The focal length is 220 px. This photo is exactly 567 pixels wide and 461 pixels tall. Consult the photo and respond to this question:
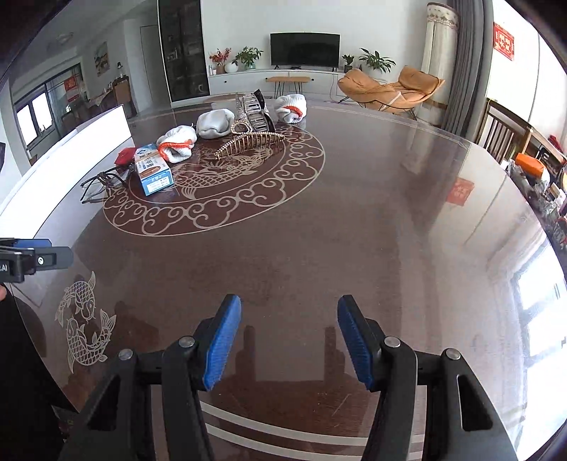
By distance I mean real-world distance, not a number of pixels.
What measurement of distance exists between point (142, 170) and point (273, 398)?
27.1 cm

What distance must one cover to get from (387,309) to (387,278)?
26mm

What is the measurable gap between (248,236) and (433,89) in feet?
6.240

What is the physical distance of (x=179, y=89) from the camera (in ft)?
7.752

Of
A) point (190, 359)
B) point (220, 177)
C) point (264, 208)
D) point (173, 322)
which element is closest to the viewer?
point (190, 359)

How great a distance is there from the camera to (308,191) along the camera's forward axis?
21.1 centimetres

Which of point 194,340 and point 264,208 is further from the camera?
point 264,208

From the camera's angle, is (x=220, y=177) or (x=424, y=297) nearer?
(x=424, y=297)

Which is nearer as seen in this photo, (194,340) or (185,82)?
(194,340)

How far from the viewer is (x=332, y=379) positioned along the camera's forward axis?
10.5cm

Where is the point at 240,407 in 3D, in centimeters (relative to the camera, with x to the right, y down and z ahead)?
(-2.6, 9.2, 9.4)

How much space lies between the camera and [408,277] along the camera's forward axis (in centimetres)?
14.6

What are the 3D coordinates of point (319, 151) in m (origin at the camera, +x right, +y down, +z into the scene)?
(0.043, -0.120, 0.269)

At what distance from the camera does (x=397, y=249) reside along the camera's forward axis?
0.164 m

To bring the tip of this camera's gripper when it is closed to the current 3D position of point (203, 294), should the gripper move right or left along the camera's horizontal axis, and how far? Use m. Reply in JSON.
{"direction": "left", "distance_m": 0.059}

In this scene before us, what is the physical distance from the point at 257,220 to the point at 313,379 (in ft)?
0.436

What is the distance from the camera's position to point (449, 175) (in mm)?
249

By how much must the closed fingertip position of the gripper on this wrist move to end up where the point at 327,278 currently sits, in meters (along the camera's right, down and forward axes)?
(0.027, -0.011, 0.020)

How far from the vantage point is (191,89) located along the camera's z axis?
235.1cm

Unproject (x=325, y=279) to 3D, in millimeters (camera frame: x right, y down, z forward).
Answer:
(27, 26, 148)

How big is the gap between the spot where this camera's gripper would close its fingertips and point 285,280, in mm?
22

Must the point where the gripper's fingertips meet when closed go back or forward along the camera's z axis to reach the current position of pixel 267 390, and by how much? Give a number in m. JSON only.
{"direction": "back", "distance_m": 0.028}

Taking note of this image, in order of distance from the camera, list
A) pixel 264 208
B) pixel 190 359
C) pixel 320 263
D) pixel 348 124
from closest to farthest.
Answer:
pixel 190 359 < pixel 320 263 < pixel 264 208 < pixel 348 124

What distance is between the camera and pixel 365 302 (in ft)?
0.445

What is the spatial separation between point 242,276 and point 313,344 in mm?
68

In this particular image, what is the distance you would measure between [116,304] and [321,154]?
279mm

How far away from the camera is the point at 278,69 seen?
198.8 cm
